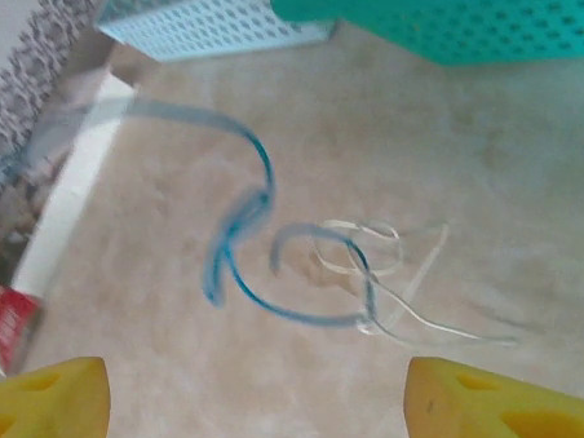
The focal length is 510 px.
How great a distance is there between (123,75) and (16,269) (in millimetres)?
272

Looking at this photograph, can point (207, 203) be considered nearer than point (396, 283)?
No

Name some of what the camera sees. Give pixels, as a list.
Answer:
- blue cable [268, 173]

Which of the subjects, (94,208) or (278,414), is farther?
(94,208)

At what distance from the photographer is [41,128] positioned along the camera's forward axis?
64.6 centimetres

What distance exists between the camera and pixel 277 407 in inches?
11.45

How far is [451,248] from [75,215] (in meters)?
0.433

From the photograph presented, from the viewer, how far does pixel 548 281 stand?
0.224 m

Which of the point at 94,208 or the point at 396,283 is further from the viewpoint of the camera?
the point at 94,208

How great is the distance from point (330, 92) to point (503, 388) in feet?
0.985

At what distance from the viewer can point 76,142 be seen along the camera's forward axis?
54.0 cm

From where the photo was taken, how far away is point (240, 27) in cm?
40.0

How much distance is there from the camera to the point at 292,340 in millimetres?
301

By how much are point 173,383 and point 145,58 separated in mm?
409

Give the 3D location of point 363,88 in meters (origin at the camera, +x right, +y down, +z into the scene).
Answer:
(0.047, -0.087, 0.338)

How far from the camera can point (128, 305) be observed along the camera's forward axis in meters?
0.427

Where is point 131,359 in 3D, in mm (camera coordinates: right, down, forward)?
(-127, 111, 397)

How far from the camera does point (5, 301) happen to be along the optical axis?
1.912ft
